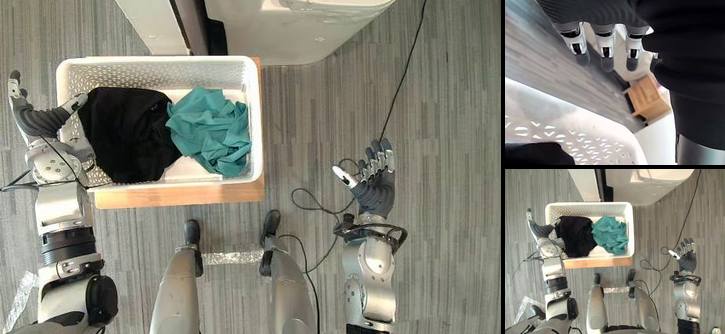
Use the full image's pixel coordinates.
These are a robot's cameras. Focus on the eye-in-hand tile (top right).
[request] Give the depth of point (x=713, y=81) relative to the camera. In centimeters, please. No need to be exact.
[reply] 5 centimeters
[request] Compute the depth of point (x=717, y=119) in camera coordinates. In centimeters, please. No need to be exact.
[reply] 5 centimeters
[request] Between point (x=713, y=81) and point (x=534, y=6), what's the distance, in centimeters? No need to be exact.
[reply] 173 centimeters
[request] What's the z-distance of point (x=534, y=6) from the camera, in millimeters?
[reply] 1460 millimeters
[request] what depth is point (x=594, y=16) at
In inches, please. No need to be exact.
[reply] 4 inches
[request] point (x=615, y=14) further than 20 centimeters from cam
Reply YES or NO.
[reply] NO
